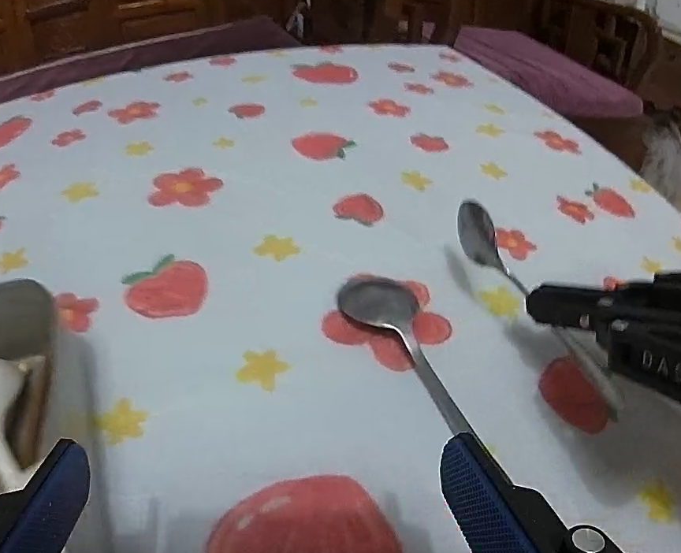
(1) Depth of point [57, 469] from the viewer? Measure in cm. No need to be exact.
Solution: 9 cm
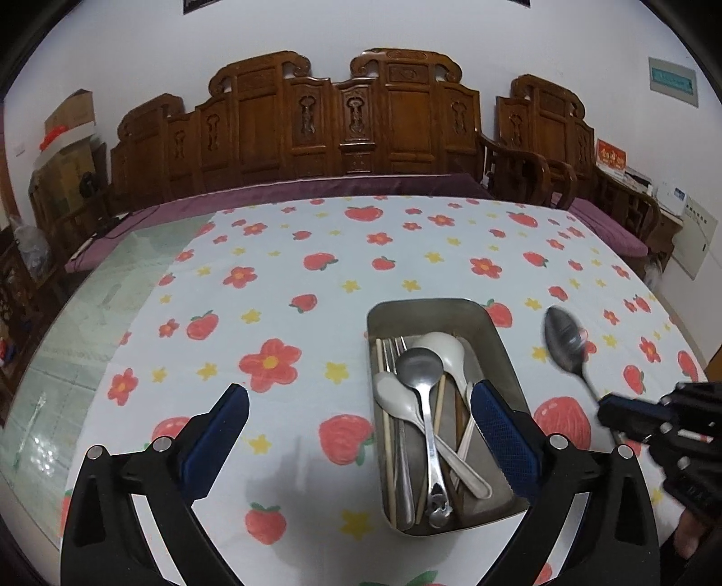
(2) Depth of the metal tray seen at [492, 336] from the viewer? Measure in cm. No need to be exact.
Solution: 24 cm
